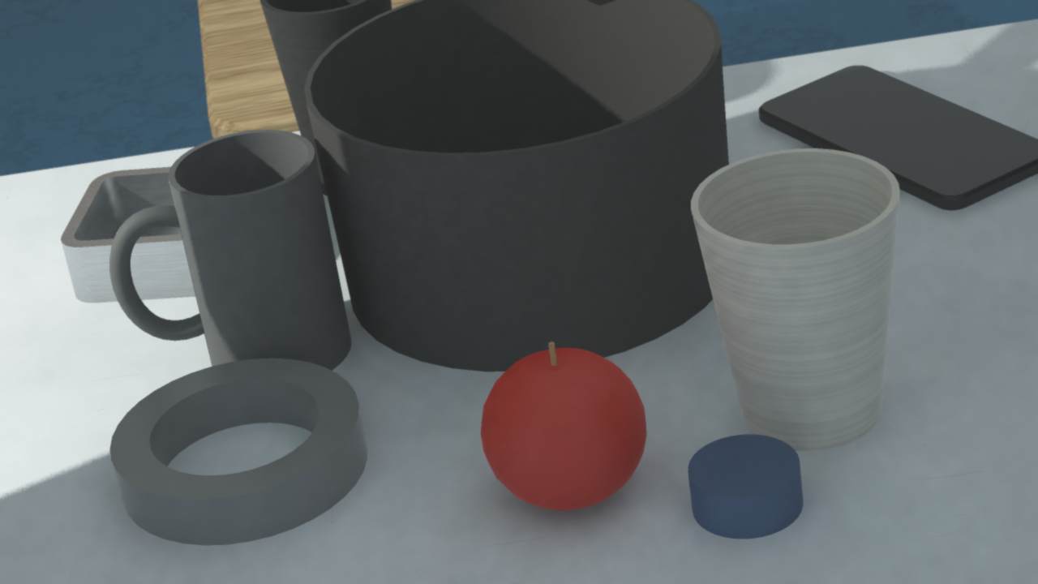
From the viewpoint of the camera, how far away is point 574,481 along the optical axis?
0.94 metres

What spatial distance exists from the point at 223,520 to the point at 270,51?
141.7 cm

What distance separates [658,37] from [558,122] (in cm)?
8.4

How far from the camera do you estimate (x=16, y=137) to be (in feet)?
11.05

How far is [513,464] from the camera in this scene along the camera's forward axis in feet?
3.11

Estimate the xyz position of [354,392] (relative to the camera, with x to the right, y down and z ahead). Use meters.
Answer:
(-0.073, 0.045, 1.034)

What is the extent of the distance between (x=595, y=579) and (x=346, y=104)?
1.080 feet

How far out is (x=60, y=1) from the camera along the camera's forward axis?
3814mm

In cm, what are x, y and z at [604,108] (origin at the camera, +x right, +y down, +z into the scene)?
(4.5, -9.6, 121.0)

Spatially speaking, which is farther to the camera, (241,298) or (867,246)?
(241,298)

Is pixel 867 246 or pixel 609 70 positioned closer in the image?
pixel 867 246

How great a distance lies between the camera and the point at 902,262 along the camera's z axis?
3.665 feet

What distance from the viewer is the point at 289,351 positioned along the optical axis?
3.547 ft

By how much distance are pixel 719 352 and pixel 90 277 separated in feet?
1.09

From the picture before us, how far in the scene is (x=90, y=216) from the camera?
1210mm

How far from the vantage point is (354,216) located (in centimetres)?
107.8

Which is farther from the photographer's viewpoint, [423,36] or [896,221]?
[423,36]
